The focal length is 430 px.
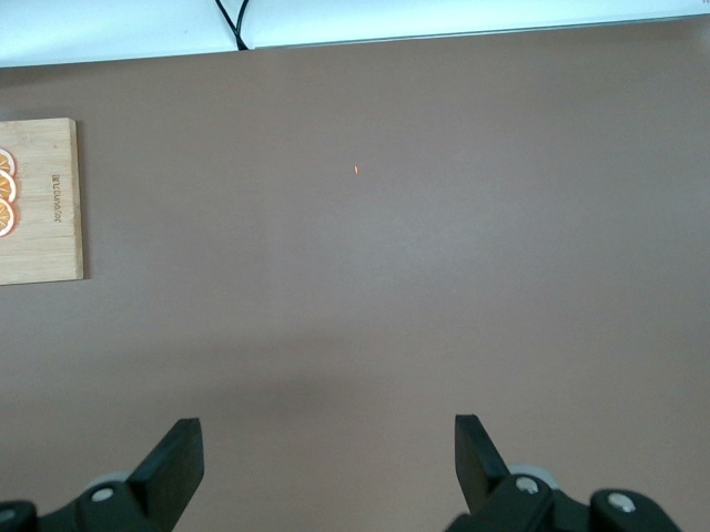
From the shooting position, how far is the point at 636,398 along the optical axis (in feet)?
2.059

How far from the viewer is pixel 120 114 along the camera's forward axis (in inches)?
25.07

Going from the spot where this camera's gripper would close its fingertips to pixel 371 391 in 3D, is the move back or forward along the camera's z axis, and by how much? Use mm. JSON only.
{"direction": "forward", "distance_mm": 465}

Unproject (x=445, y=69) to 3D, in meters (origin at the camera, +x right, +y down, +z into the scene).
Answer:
(0.130, -0.296, 0.636)

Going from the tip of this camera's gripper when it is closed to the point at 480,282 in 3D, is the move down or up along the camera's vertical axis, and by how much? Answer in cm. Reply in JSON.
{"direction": "up", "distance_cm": 3.9}

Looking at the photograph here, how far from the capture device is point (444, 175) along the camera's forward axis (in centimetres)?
63.4

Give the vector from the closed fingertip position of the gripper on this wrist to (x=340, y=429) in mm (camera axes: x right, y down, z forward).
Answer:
(-15, 177, 464)

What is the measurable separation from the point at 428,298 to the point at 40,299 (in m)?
0.574

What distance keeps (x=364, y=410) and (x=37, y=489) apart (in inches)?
19.41

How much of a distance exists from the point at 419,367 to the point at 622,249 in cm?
34.8

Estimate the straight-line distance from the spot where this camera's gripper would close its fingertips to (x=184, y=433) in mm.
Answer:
53

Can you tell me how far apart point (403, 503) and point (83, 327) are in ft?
1.764

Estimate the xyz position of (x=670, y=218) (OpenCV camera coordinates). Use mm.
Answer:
(465, -73, 632)

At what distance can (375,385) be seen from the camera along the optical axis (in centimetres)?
62.9

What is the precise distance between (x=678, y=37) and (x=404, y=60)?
0.410 metres

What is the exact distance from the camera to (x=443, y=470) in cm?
62.5

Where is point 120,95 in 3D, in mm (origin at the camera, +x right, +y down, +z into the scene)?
(-356, -258, 637)

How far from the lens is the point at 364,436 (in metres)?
0.627

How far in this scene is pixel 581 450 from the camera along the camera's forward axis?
0.626 meters

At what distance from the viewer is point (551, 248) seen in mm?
632

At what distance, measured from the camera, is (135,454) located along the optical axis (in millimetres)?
626

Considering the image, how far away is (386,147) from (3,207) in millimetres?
562
